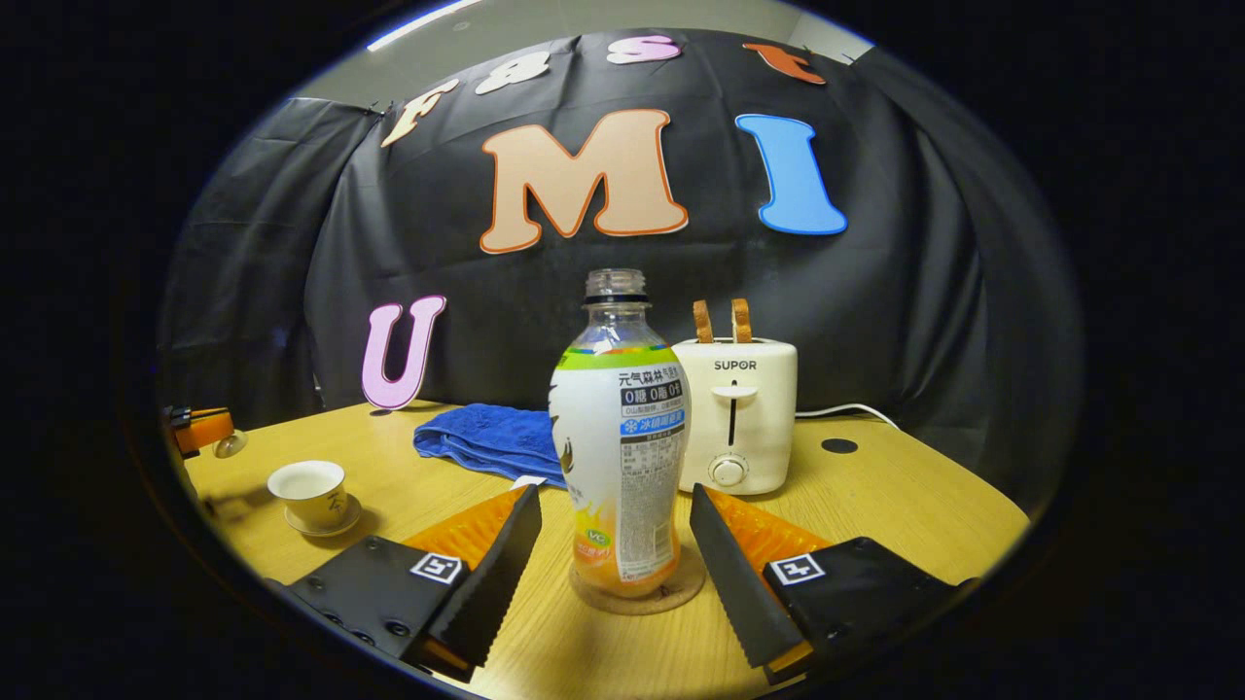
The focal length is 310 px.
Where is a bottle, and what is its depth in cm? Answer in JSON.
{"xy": [616, 385], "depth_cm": 11.6}
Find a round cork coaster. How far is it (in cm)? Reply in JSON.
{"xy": [676, 591], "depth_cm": 15.3}
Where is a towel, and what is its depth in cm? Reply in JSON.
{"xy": [494, 438], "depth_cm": 40.7}
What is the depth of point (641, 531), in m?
0.131
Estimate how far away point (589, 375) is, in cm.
11.9
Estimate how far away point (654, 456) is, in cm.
11.9
